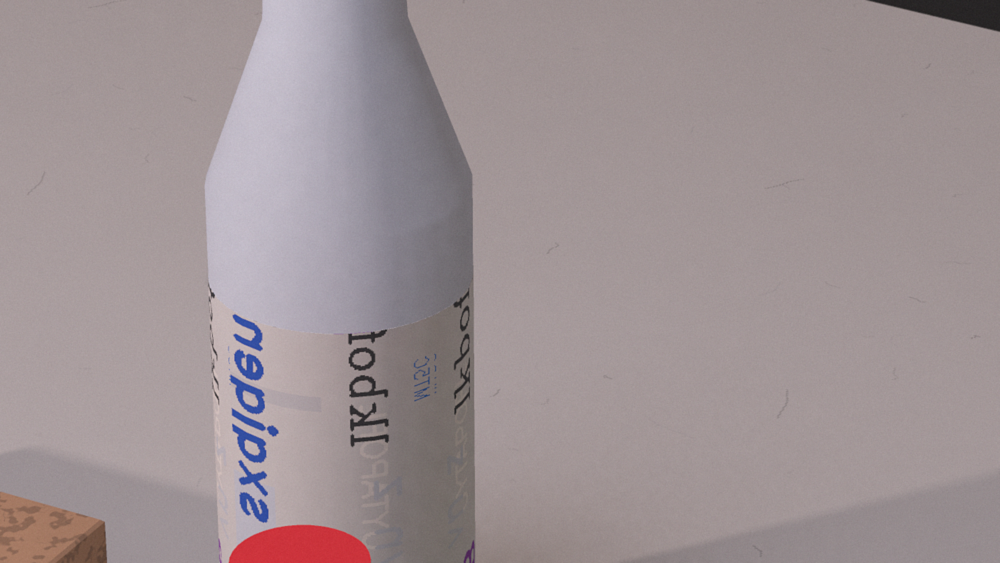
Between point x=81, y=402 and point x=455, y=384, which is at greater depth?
point x=81, y=402

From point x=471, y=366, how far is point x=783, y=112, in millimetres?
around 366 millimeters

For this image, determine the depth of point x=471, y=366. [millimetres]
around 901 millimeters

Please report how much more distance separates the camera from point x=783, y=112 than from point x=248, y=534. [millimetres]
around 342 millimeters

